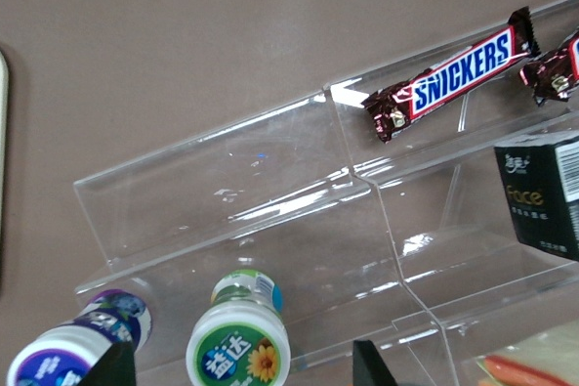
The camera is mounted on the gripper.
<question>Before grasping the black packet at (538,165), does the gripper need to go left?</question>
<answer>no</answer>
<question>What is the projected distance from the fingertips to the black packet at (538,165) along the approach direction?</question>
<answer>I'd say 7.4 cm.</answer>
